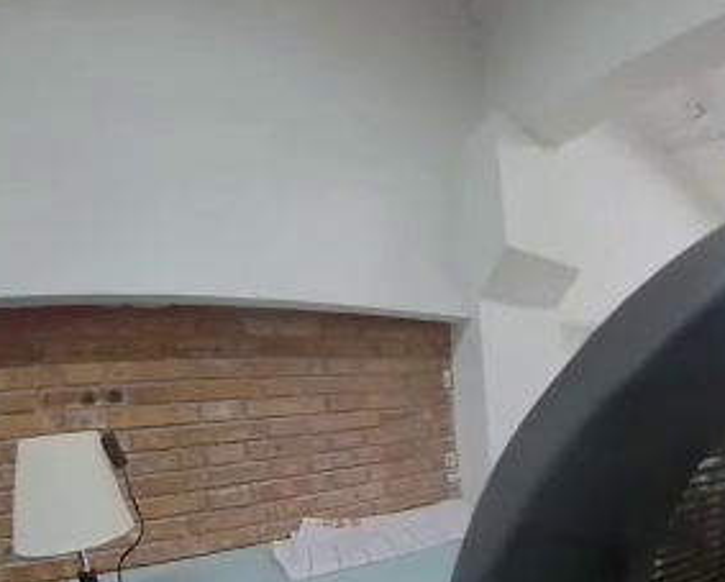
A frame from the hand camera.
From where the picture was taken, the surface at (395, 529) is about 93.7 cm away.
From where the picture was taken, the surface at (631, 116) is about 216.6 cm away.
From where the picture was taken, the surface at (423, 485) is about 116.9 cm away.
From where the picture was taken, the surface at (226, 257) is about 103.2 cm away.
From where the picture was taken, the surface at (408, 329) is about 132.1 cm away.
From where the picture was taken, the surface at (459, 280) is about 131.0 cm away.
